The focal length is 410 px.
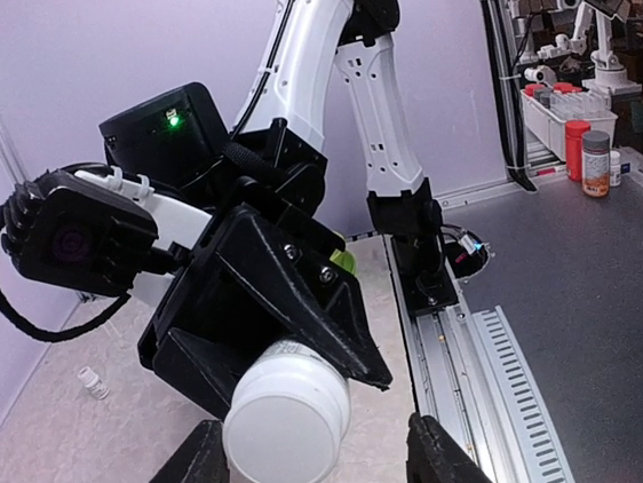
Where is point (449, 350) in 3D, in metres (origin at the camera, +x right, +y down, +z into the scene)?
(0.151, 0.129, 0.450)

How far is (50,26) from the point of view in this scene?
586 mm

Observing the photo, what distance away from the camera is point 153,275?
0.167m

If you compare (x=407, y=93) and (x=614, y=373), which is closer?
(x=614, y=373)

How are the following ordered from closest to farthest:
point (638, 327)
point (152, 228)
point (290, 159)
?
point (152, 228)
point (290, 159)
point (638, 327)

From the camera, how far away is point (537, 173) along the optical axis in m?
0.731

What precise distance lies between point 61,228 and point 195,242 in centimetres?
7.1

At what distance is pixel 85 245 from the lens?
0.119 m

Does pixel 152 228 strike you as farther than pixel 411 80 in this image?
No

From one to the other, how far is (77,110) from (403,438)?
797 millimetres

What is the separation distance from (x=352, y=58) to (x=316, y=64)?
127mm

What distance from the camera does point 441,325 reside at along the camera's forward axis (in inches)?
19.23

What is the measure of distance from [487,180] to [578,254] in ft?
0.933

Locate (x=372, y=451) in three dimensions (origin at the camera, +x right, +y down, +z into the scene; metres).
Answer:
(0.052, 0.212, 0.369)

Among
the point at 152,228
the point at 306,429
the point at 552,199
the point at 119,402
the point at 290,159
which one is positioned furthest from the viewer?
the point at 552,199

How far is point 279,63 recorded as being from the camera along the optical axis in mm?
301

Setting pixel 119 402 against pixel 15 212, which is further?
pixel 119 402

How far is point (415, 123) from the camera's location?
27.62 inches

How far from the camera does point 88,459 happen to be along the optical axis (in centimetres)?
43.1

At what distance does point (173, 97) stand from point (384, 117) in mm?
288

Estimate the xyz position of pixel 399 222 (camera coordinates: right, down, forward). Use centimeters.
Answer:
(10.0, -2.4, 50.9)

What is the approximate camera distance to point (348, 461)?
0.367 metres

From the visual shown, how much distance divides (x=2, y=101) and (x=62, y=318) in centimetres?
51.8
